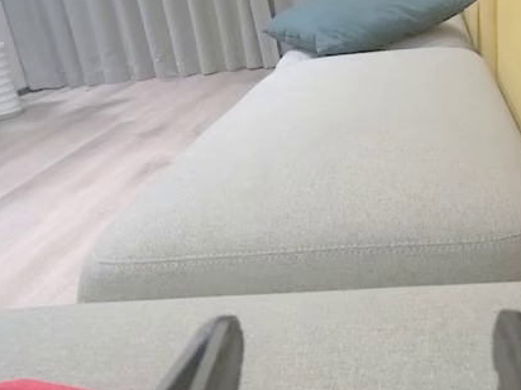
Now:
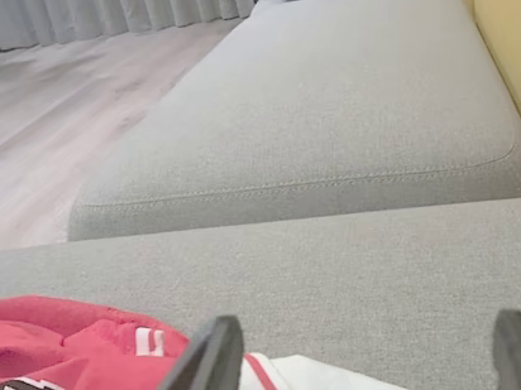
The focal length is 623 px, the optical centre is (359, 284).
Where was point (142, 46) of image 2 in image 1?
[167, 92]
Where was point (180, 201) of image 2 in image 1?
[194, 262]
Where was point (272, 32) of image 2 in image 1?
[296, 89]
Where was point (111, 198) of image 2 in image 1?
[125, 256]
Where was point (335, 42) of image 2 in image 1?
[359, 102]
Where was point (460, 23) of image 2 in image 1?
[485, 87]
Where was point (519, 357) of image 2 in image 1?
on the gripper
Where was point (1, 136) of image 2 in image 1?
[23, 176]
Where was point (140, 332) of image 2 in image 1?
out of view
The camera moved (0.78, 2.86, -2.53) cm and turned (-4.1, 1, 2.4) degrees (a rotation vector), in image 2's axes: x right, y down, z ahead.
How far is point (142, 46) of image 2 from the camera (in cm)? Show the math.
Same point in image 1: (167, 92)
Lens distortion: small
With the camera's turn undone = (167, 92) rotated by (4.1, -1, -2.4) degrees = (141, 50)
Shift in y = 50 - 46 = 4 px, too small to triangulate
Estimated depth ≈ 334.2 cm
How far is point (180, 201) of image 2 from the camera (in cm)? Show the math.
Same point in image 1: (194, 262)
Lens distortion: small
With the camera's turn undone = (194, 262) rotated by (4.1, -1, -2.4) degrees = (180, 224)
Shift in y = 224 - 201 = 23 px
Pixels from centre = 224 - 284 = -60 px
Depth = (focal length × move down - pixels from centre × move ahead) / shift = (623 × 2.86 - (-60) × (-2.53)) / 23 = (1781.78 - 151.8) / 23 = 1629.98 / 23 = 70.9 cm
